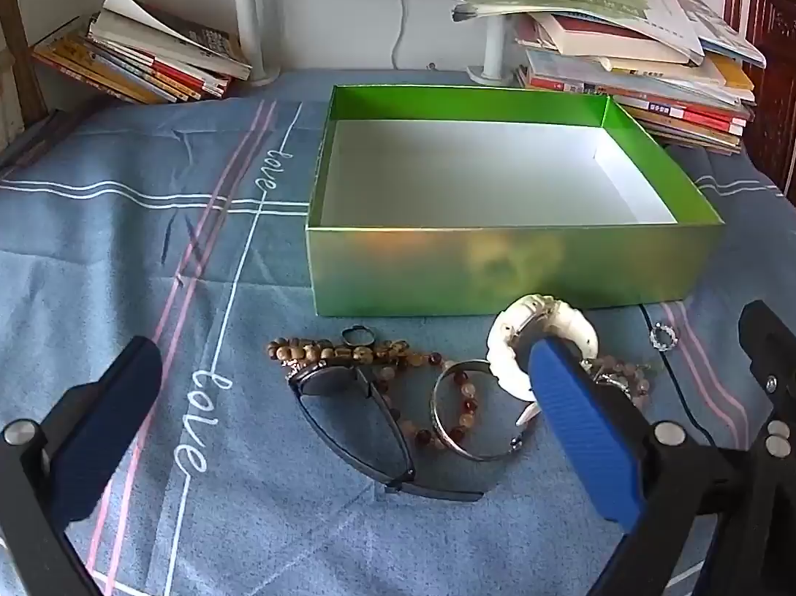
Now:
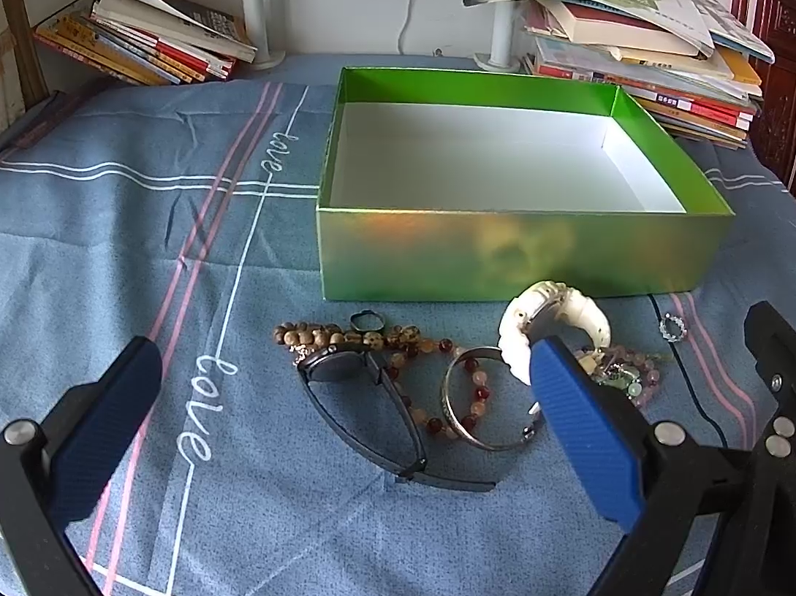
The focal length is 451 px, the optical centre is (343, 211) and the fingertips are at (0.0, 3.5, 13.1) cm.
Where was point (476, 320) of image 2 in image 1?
[465, 333]
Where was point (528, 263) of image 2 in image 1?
[517, 276]
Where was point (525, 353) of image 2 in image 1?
[513, 365]
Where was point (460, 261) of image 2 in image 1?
[449, 275]
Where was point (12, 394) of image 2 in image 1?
[15, 407]
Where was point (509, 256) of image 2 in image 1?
[498, 269]
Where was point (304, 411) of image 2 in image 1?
[297, 423]
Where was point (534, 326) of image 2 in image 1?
[522, 339]
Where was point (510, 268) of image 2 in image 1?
[499, 281]
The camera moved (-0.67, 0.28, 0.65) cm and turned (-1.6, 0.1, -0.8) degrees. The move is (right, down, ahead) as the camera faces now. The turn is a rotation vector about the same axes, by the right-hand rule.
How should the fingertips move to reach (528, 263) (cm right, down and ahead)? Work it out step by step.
Same point in image 1: (517, 276)
Lens distortion: too large to triangulate
Depth: about 24.3 cm
Right of the camera: about 10.7 cm
Down from the camera: about 3.0 cm
From the fingertips = (right, down, depth) - fingertips = (10.7, 3.0, 24.3) - (0.0, 3.5, 13.1) = (10.7, -0.5, 11.2) cm
Between the fingers? no
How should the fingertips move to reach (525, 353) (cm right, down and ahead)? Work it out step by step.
Same point in image 1: (513, 365)
Lens distortion: too large to triangulate
Depth: about 21.1 cm
Right of the camera: about 9.5 cm
Down from the camera: about 7.4 cm
From the fingertips = (right, down, depth) - fingertips = (9.5, 7.4, 21.1) - (0.0, 3.5, 13.1) = (9.5, 3.9, 8.0) cm
Between the fingers? no
